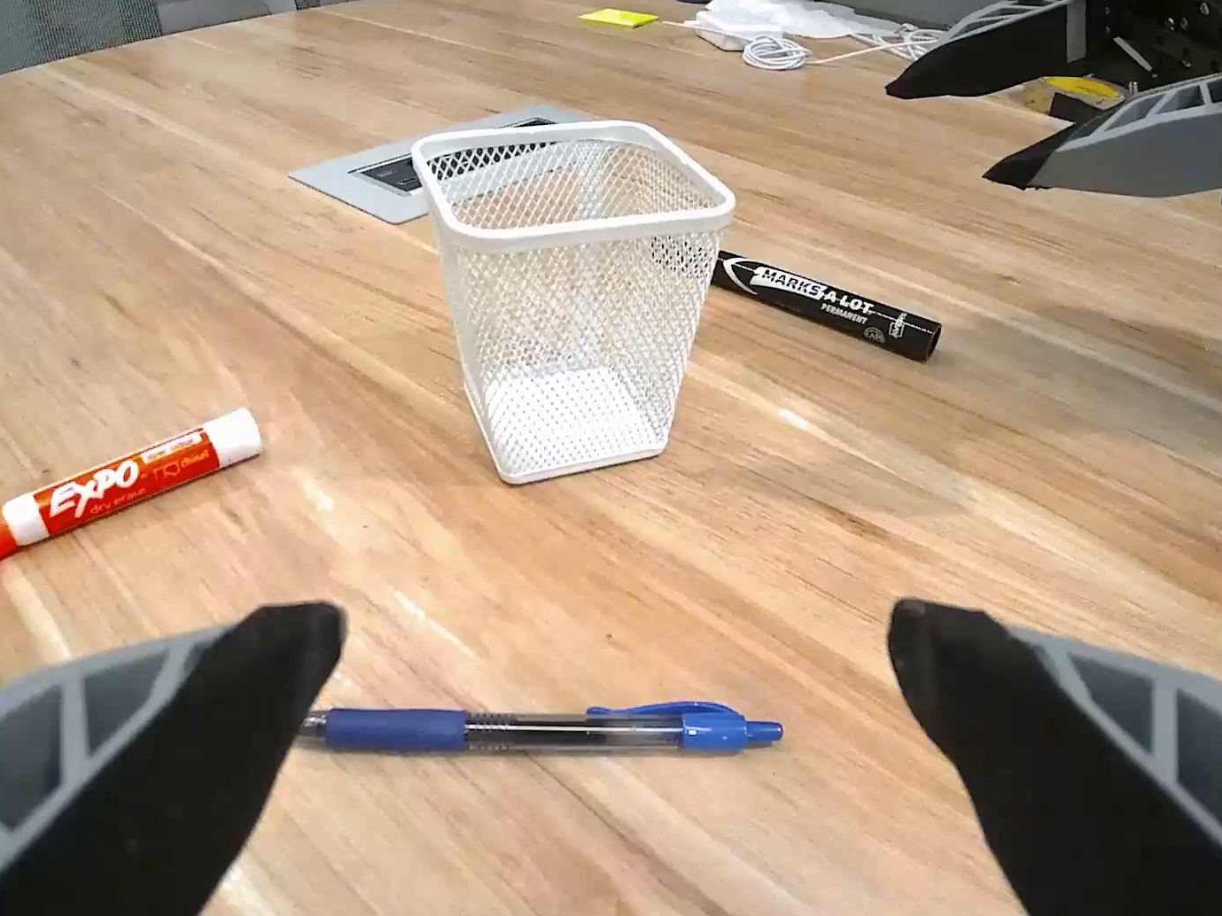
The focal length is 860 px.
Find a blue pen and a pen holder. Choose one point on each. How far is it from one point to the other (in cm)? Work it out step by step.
Blue pen: at (688, 725), depth ~ 23.5 cm
Pen holder: at (578, 236), depth ~ 26.0 cm
Offset across the image ~ 14.3 cm
Depth offset = 26.0 - 23.5 = 2.5 cm
Straight-line distance = sqrt(offset across the image**2 + depth offset**2) = sqrt(14.3**2 + 2.5**2) = 14.5 cm
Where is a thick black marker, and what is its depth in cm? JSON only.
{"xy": [892, 328], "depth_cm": 41.8}
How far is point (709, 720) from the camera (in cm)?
23.6
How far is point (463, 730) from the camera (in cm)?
23.0
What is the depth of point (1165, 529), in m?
0.325
